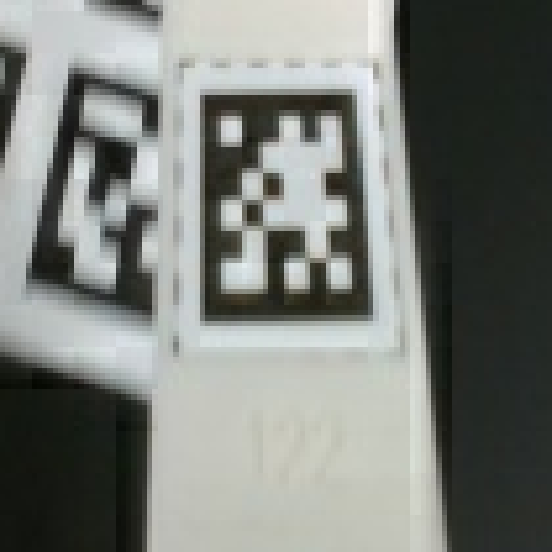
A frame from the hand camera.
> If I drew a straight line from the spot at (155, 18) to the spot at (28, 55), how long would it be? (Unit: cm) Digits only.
4.0
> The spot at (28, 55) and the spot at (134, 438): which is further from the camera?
spot at (28, 55)
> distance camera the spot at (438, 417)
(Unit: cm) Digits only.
23.2
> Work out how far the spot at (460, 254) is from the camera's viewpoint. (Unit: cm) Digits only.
24.8
